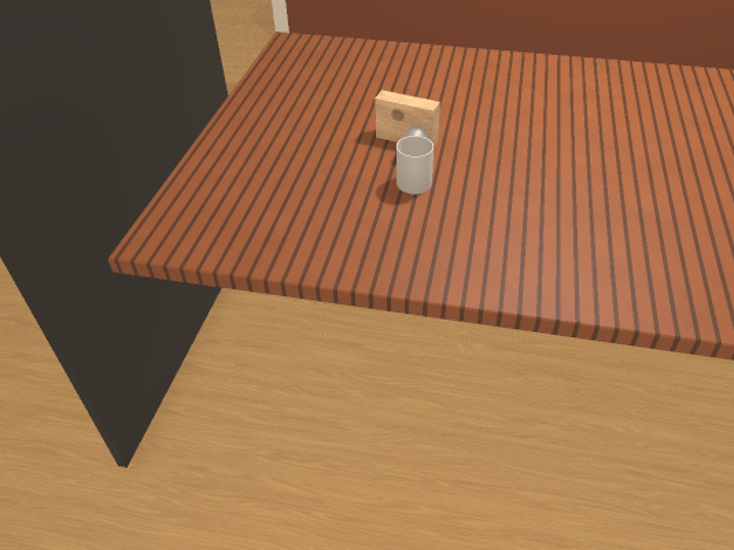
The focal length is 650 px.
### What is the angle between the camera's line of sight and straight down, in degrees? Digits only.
44

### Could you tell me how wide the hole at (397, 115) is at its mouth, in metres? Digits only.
0.023

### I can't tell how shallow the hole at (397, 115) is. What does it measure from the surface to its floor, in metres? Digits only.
0.017

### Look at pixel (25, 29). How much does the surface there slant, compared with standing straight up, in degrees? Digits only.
0

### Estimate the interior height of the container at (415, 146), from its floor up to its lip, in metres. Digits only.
0.065

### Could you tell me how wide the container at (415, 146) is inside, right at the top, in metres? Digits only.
0.054

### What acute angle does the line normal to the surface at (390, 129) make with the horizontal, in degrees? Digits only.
0

